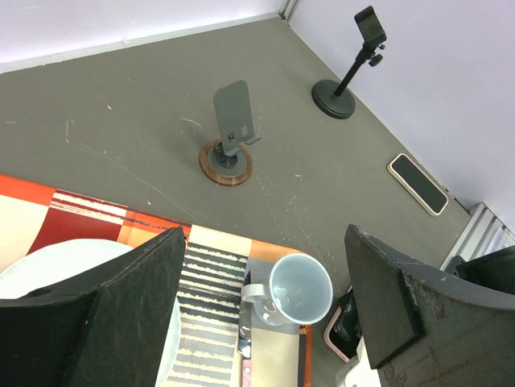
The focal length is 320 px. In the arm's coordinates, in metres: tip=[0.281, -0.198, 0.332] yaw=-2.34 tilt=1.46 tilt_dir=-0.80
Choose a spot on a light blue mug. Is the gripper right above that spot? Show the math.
Light blue mug: at (298, 289)
Spot straight below the gripper: (183, 336)
Gap right in the image ≈ 0.143 m
Gap up in the image ≈ 0.063 m
Image right, in the arm's axes = (cos(yaw), sin(yaw)) = (cos(-2.34), sin(-2.34)) = (-0.696, -0.718)
Image up, in the arm's axes = (-sin(yaw), cos(yaw)) = (0.718, -0.696)
Move = gap right · image right + gap up · image up = 0.143 · (-0.696, -0.718) + 0.063 · (0.718, -0.696) = (-0.054, -0.147) m
New position = tip + move = (0.281, -0.198) + (-0.054, -0.147) = (0.227, -0.345) m
Distance to move = √((-0.054)² + (-0.147)²) = 0.157 m
Lined up (within 0.02 m)? 0.157 ≥ 0.02, so no
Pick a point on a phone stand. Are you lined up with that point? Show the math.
Phone stand: at (234, 121)
Spot straight below the gripper: (183, 336)
Gap right in the image ≈ 0.022 m
Gap up in the image ≈ 0.284 m
Image right, in the arm's axes = (cos(yaw), sin(yaw)) = (cos(-2.34), sin(-2.34)) = (-0.696, -0.718)
Image up, in the arm's axes = (-sin(yaw), cos(yaw)) = (0.718, -0.696)
Move = gap right · image right + gap up · image up = 0.022 · (-0.696, -0.718) + 0.284 · (0.718, -0.696) = (0.189, -0.213) m
New position = tip + move = (0.281, -0.198) + (0.189, -0.213) = (0.470, -0.411) m
Distance to move = √(0.189² + (-0.213)²) = 0.285 m
Lined up (within 0.02 m)? 0.285 ≥ 0.02, so no
